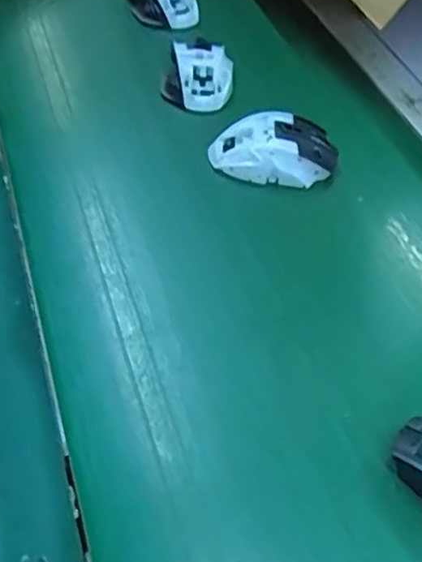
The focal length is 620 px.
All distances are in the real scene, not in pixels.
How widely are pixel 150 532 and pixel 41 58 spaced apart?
51.2 cm

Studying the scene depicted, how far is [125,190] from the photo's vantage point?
0.56 meters

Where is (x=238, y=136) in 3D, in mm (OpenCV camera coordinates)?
(25, -129, 570)

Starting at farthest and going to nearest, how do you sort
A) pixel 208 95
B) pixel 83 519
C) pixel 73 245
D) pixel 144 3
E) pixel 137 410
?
1. pixel 144 3
2. pixel 208 95
3. pixel 73 245
4. pixel 137 410
5. pixel 83 519

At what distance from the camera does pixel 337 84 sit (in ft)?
2.46

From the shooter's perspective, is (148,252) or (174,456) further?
(148,252)

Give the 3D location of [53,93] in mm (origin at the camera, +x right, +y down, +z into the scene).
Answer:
(-155, -185, 640)

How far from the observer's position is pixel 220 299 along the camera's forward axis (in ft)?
1.60

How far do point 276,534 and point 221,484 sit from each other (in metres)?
0.04

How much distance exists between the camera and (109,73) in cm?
69.8

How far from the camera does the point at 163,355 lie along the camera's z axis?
0.44 meters

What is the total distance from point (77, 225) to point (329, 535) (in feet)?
1.03

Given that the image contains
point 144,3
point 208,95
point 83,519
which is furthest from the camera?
point 144,3

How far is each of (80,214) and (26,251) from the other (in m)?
0.06

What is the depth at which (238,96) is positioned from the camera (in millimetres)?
646

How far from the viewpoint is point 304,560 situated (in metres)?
0.35

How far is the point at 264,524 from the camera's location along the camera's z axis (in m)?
0.36

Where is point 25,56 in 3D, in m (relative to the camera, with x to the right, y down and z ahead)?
(-0.192, -0.233, 0.677)

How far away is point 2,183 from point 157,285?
179mm

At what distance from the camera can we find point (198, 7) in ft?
2.42

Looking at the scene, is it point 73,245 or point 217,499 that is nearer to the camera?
point 217,499

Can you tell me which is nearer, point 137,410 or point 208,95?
point 137,410

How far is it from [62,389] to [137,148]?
0.896 ft
